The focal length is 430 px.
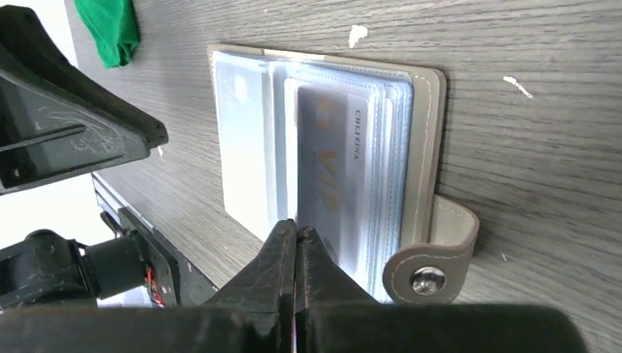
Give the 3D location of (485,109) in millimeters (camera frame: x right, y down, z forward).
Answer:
(50, -19, 125)

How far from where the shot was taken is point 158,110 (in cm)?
37.0

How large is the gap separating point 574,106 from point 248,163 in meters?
0.155

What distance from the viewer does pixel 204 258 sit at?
366 millimetres

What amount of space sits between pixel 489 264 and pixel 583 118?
53 mm

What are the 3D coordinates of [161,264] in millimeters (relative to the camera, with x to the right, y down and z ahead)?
(-159, 93, 453)

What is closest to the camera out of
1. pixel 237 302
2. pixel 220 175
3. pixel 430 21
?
pixel 237 302

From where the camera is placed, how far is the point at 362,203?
15.9 cm

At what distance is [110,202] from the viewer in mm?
660

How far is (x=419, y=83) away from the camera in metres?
0.137

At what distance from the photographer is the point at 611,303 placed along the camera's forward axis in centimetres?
11.0

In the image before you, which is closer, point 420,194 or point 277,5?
point 420,194

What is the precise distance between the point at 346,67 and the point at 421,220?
6.3 cm

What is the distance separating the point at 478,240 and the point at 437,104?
45 mm

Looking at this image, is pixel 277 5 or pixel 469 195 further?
pixel 277 5

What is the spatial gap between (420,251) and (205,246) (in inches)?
10.58

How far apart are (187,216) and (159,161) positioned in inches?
2.57

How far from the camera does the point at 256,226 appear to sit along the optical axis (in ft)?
0.768

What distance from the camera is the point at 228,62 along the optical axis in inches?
8.59

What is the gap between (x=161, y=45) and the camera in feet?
1.071

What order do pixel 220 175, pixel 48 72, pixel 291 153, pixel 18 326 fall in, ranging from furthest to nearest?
pixel 220 175
pixel 48 72
pixel 291 153
pixel 18 326

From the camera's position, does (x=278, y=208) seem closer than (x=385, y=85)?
No

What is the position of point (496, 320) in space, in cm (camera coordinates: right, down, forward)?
(1.5, 1.1, 3.4)
